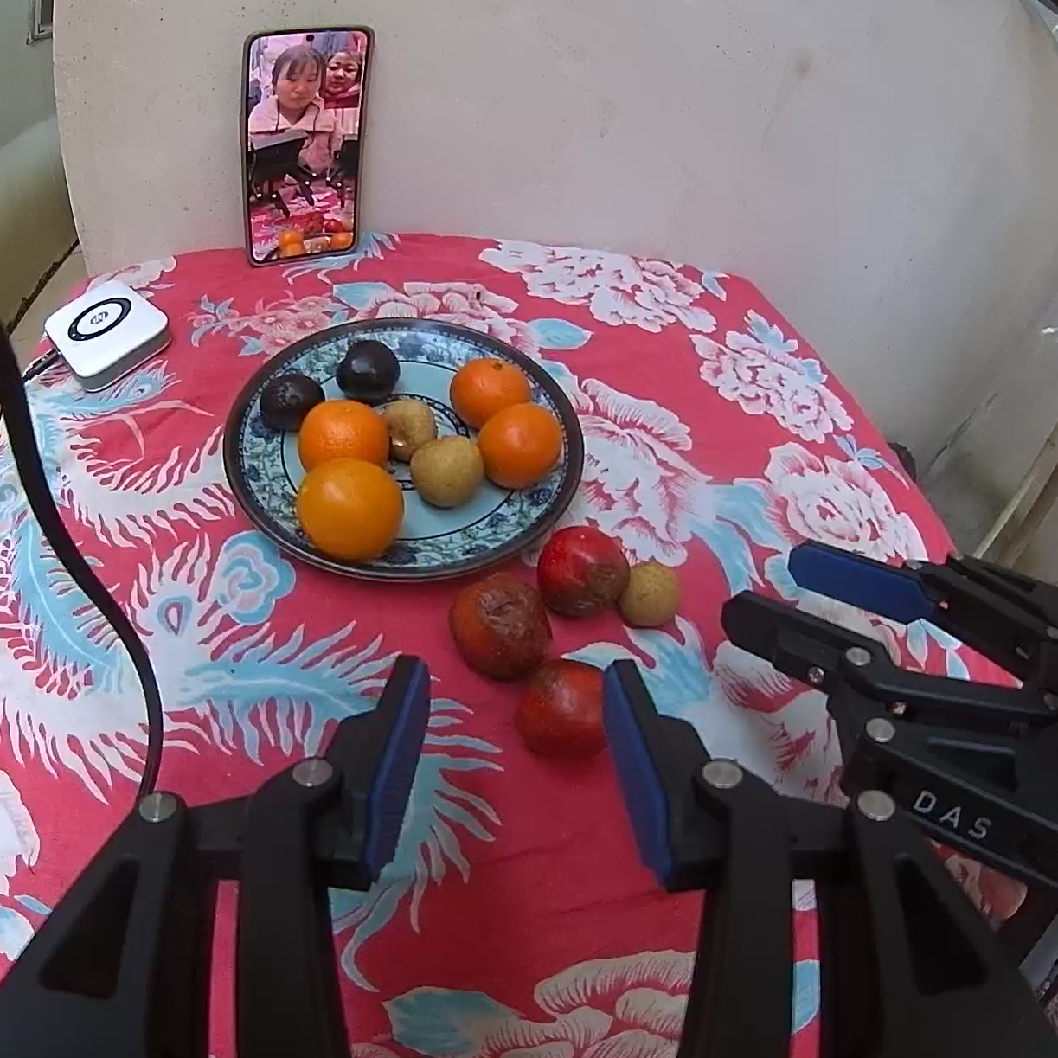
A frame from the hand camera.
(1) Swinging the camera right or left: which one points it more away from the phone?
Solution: right
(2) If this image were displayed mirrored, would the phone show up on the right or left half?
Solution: right
